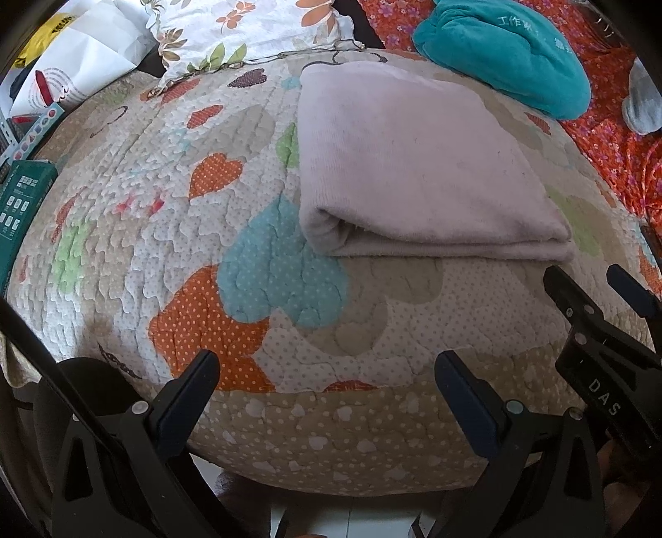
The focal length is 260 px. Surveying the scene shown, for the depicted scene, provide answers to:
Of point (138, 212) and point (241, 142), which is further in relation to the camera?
point (241, 142)

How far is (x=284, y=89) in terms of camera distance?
0.28 meters

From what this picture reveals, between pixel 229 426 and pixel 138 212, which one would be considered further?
pixel 138 212

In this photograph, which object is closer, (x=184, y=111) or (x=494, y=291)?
(x=494, y=291)

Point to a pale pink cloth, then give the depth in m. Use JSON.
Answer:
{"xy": [418, 166], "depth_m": 0.147}

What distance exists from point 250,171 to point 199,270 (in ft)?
0.33

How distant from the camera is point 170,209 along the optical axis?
18.6 cm

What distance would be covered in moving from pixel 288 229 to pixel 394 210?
7.3 cm

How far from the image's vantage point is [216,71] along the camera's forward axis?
0.34 metres

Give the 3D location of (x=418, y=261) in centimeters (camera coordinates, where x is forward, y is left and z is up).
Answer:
(15.1, -5.6, 0.9)

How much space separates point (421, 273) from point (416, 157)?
7.9cm

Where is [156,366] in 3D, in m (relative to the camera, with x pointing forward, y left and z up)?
(0.142, 0.122, -0.064)

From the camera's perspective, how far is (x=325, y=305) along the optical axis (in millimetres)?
145

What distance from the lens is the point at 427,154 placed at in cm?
15.2

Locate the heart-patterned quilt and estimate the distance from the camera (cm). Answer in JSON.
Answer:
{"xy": [198, 231], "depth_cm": 17.4}

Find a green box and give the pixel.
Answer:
(20, 206)

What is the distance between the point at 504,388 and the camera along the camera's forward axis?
4.69 inches

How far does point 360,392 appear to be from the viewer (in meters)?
0.13

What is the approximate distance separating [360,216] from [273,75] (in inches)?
14.56

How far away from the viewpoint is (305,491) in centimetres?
14.4
